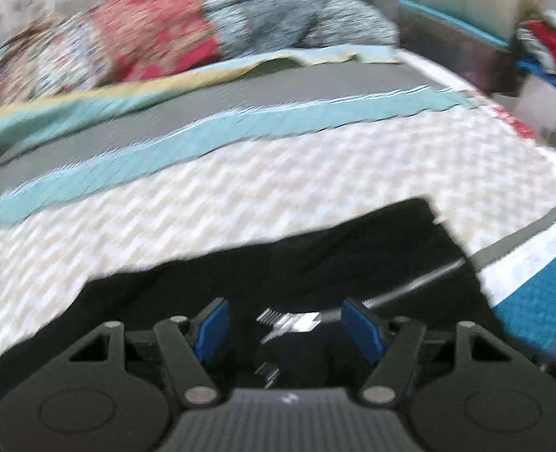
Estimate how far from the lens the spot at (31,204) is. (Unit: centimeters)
34.8 cm

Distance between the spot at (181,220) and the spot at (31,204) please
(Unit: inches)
10.7 in

